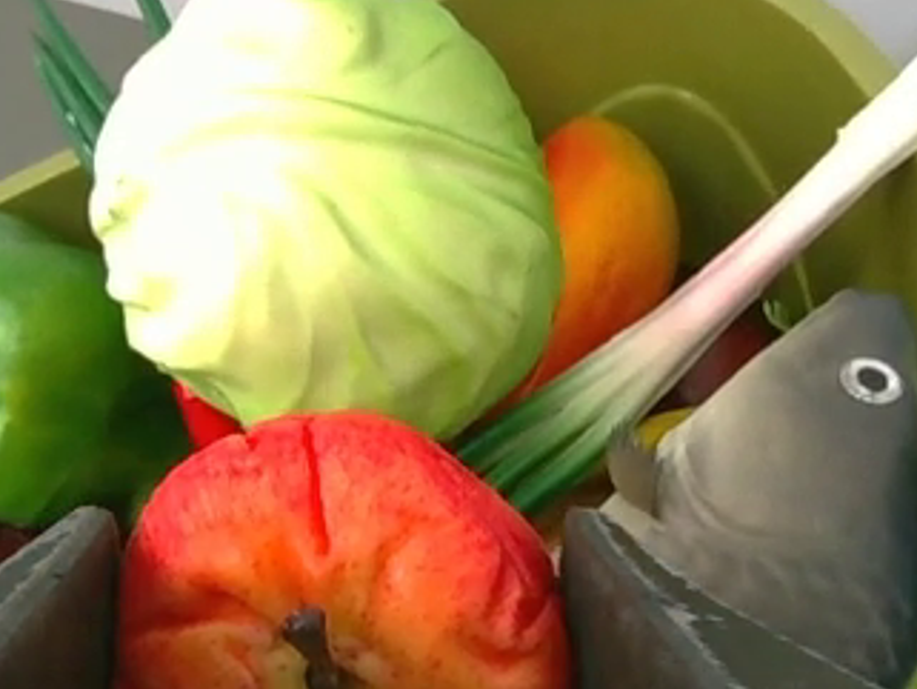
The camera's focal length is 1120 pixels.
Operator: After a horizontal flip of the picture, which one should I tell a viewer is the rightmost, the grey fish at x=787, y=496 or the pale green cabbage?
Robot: The pale green cabbage
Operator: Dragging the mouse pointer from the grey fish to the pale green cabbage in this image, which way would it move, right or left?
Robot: Left
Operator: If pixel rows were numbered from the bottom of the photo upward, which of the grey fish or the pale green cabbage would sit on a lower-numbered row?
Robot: The grey fish
